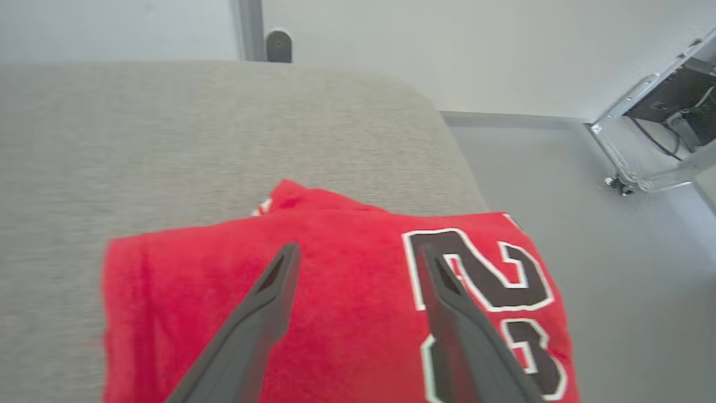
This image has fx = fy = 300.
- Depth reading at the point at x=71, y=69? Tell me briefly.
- The point at x=71, y=69 sits about 264mm away.
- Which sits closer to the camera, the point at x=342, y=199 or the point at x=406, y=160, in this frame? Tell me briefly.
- The point at x=342, y=199.
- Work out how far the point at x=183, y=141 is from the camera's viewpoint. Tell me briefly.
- 238mm from the camera.
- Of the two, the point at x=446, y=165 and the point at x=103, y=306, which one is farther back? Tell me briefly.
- The point at x=446, y=165 is farther.
